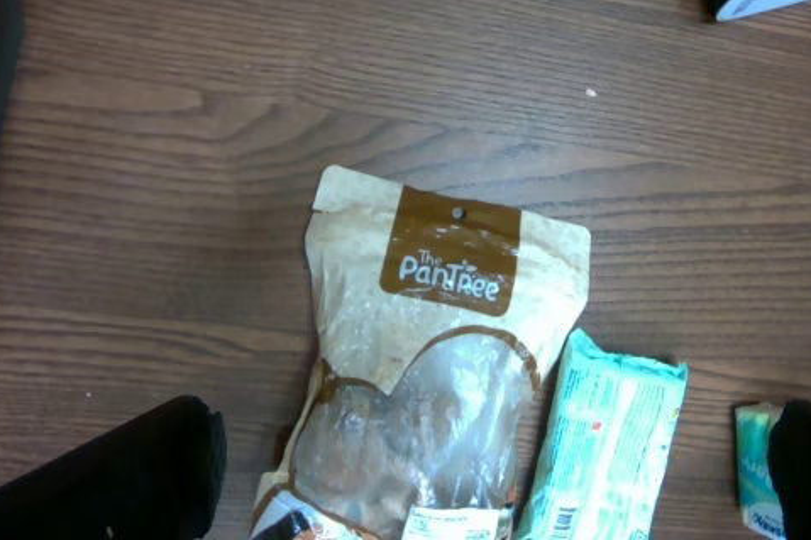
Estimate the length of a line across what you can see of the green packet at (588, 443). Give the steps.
Actual span ≈ 7.2 cm
Endpoints: (547, 433), (665, 464)
Span in pixels = sqrt((665 - 547)^2 + (464 - 433)^2) = 122 px
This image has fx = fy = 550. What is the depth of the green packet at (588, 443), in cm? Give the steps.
Distance = focal length * actual span / span in pixels = 550 * 7.2 / 122 = 32.5 cm
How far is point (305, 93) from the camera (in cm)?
30.1
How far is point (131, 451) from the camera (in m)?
0.074
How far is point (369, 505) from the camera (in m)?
0.279
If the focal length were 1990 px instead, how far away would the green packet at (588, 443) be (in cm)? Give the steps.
Distance = focal length * actual span / span in pixels = 1990 * 7.2 / 122 = 117.4 cm
